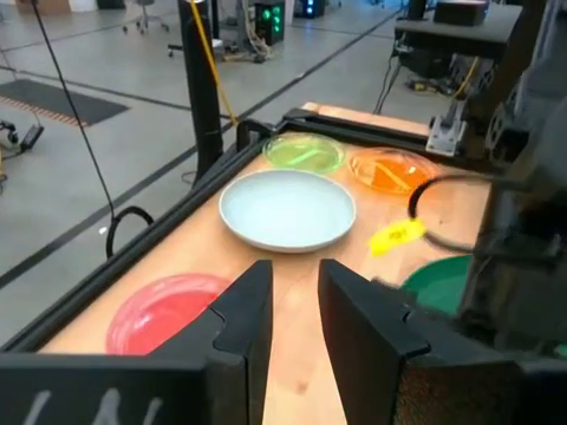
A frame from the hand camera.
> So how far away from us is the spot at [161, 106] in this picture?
approx. 313.2cm
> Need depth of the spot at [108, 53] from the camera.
approx. 435.8cm
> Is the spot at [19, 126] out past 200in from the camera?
no
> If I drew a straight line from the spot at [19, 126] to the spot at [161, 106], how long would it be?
approx. 106.2cm
